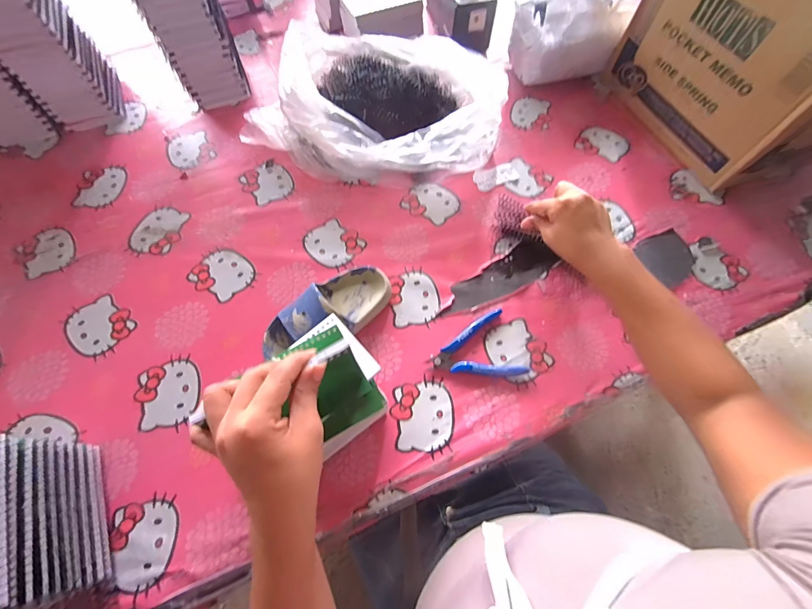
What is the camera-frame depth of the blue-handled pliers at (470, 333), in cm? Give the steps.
Edge pixels: (435, 367), (529, 368)
Real size across the line of sight ≈ 11.8 cm
Size in pixels = √((529 - 435)² + (368 - 367)²) = 94 px
Focal length ≈ 360 px
Depth = focal length × real size / size in pixels = 360 × 11.8 / 94 = 45.2 cm
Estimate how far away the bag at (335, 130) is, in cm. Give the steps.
Edge pixels: (248, 112), (497, 140)
Real size across the line of sight ≈ 39.3 cm
Size in pixels = √((497 - 248)² + (140 - 112)²) = 251 px
Depth = focal length × real size / size in pixels = 360 × 39.3 / 251 = 56.4 cm
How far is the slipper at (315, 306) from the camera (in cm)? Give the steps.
Edge pixels: (264, 335), (391, 290)
Real size across the line of sight ≈ 16.7 cm
Size in pixels = √((391 - 264)² + (335 - 290)²) = 135 px
Depth = focal length × real size / size in pixels = 360 × 16.7 / 135 = 44.5 cm
